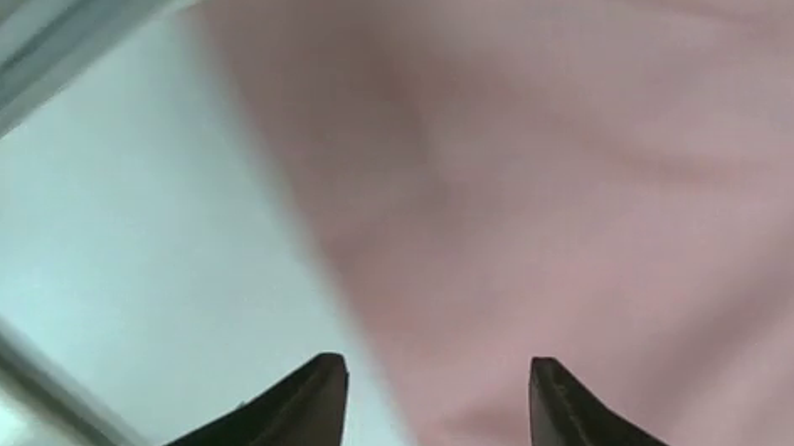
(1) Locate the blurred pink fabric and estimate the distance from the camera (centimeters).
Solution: column 690, row 138, 20.5cm
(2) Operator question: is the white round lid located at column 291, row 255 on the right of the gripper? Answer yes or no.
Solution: no white round lid in view
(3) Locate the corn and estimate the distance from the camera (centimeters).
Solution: not in the image
